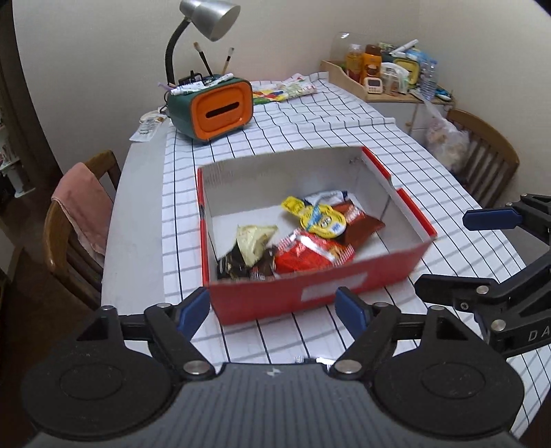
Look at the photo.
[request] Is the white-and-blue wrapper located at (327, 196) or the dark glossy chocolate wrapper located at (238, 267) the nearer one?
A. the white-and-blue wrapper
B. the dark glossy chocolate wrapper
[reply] B.
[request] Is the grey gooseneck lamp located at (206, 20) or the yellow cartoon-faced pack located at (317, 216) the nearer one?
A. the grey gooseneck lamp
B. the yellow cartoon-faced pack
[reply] B.
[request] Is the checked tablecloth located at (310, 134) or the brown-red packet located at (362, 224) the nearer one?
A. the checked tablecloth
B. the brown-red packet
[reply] B.
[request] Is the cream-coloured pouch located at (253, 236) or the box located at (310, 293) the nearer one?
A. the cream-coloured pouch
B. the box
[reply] B.
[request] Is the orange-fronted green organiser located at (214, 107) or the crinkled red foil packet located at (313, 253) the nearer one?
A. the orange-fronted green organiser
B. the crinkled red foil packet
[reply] B.
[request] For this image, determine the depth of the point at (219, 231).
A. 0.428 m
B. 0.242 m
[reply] A.
